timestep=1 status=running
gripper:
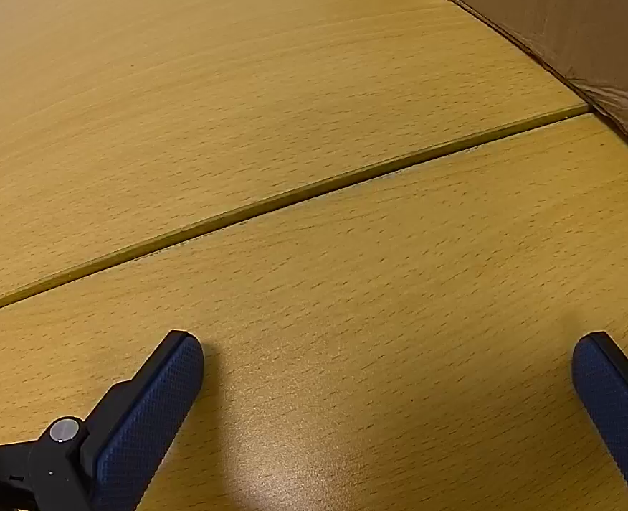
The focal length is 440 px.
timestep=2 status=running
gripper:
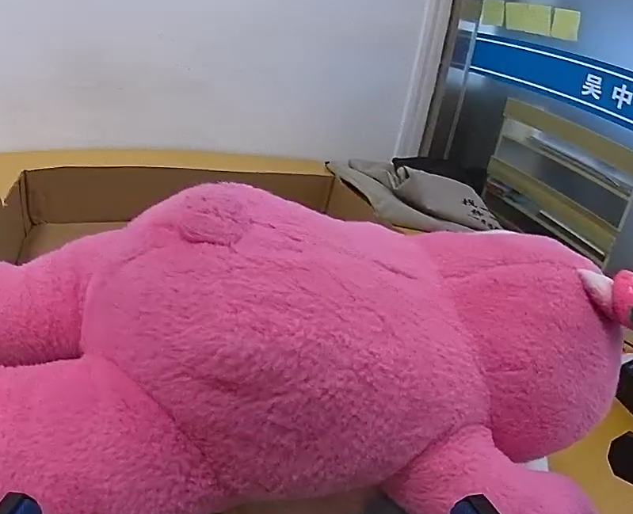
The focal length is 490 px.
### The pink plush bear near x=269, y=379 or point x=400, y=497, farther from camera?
point x=400, y=497

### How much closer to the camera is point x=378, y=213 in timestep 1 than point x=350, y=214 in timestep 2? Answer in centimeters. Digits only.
54.6

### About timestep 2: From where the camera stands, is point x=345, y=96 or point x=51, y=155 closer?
point x=51, y=155

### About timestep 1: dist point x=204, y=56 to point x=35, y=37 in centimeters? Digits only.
18.5

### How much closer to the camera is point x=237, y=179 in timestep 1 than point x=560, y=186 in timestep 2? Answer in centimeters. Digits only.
81.5

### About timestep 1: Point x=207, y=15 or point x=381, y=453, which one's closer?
point x=381, y=453

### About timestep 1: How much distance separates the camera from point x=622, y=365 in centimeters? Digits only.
7.9

